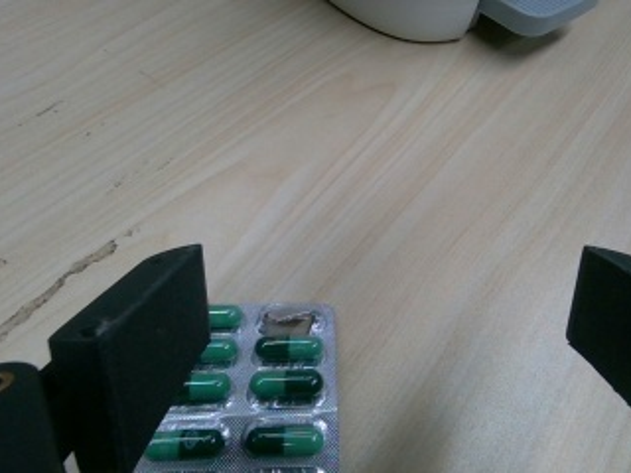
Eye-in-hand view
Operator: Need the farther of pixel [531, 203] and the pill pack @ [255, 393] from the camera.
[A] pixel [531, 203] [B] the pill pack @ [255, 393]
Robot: [A] pixel [531, 203]
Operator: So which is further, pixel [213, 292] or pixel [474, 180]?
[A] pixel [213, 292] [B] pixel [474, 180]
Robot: [B] pixel [474, 180]
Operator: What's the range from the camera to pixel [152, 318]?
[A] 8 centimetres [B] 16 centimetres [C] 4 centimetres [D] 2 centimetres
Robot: [A] 8 centimetres
